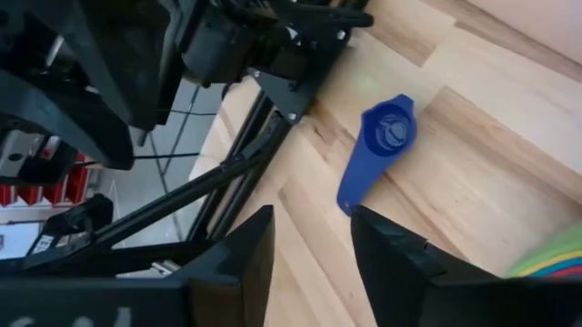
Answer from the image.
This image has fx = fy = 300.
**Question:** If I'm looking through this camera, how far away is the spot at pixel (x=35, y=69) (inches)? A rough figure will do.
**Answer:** around 6 inches

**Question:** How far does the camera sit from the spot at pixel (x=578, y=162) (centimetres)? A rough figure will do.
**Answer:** around 19 centimetres

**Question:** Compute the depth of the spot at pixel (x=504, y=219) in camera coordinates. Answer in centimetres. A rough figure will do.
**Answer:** around 22 centimetres

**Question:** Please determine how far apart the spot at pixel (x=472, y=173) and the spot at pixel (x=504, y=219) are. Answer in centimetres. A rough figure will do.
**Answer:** around 4 centimetres

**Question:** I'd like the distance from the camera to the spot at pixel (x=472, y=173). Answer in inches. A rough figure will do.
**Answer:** around 9 inches

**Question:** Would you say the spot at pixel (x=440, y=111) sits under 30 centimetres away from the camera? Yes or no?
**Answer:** yes

